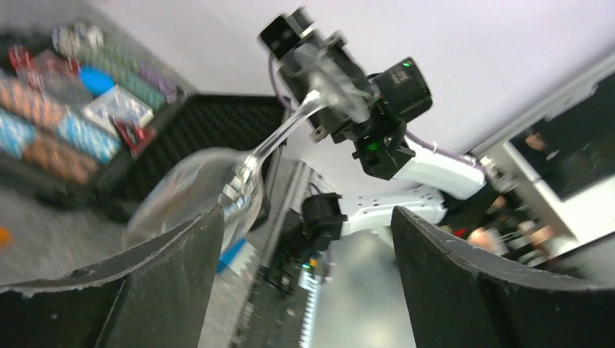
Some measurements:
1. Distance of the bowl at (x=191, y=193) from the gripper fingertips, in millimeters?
99 millimeters
